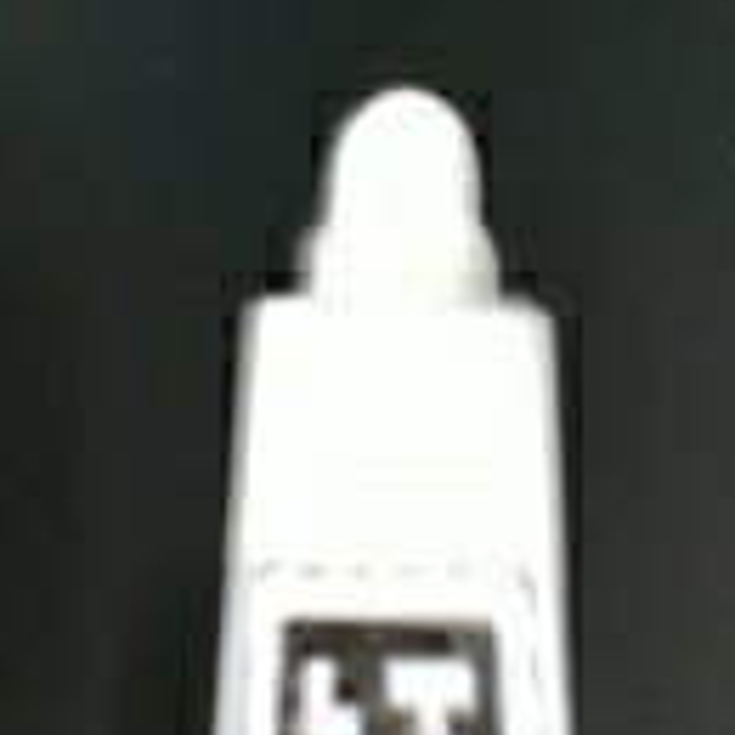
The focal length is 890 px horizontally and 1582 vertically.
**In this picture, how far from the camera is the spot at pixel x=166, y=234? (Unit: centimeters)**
The depth is 13.9 centimeters.

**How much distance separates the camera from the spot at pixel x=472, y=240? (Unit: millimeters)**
Around 108 millimeters.

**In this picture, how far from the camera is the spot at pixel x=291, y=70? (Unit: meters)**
0.154 meters, roughly.

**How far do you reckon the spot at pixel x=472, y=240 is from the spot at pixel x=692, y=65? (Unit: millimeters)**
The distance is about 67 millimeters.

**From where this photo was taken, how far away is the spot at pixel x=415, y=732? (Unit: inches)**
Roughly 3.0 inches from the viewpoint.

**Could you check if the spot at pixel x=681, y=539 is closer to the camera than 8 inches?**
yes

